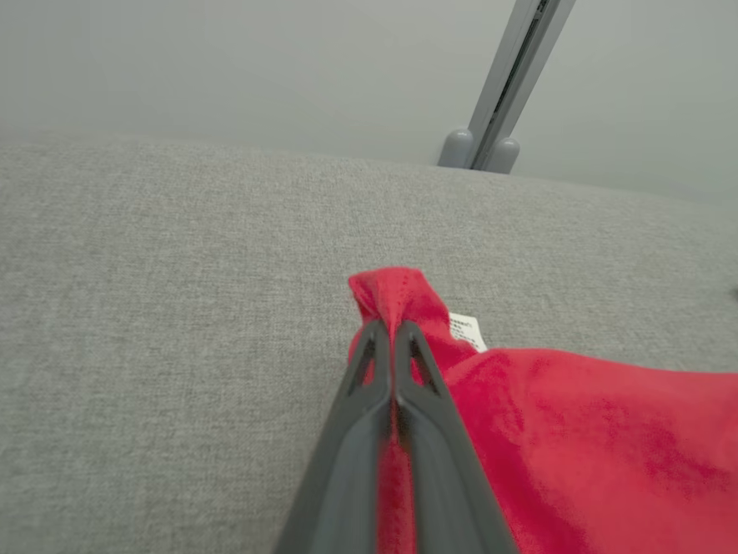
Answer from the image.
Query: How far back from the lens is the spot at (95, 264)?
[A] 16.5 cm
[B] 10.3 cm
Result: A
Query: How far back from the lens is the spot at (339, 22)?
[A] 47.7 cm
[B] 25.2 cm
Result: A
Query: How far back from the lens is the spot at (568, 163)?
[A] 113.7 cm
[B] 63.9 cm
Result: B
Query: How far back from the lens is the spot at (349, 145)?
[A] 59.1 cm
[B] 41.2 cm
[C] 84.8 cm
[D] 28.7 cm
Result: A
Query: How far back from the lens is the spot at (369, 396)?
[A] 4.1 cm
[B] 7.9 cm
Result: B
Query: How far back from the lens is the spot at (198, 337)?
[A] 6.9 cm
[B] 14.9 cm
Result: B
